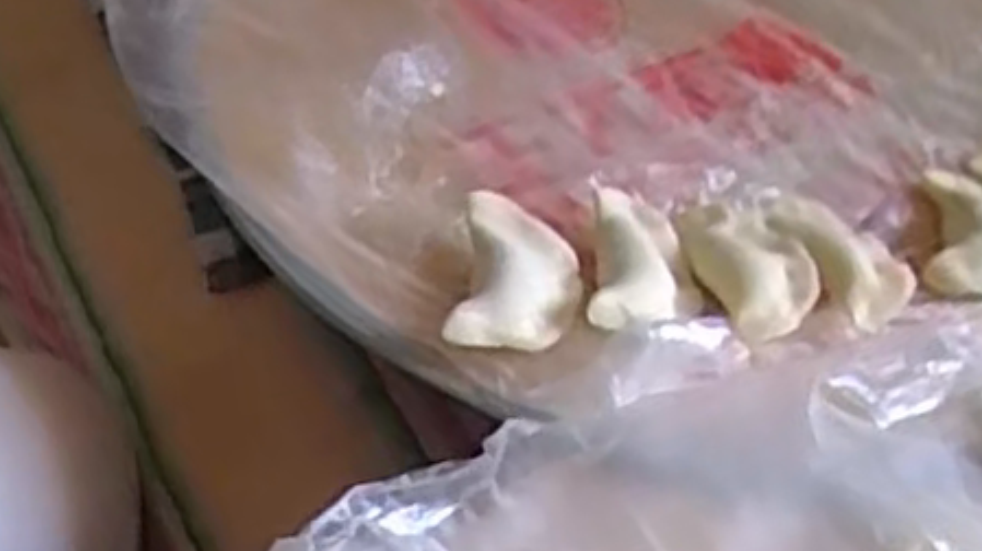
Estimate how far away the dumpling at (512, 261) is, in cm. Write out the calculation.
Endpoints: (500, 193), (500, 352)
Physical size ≈ 4.5 cm
Size in pixels = 352 − 193 = 159 px
Focal length ≈ 1390 px
Distance from the camera = focal length × physical size / size in pixels = 1390 × 4.5 / 159 = 39.3 cm
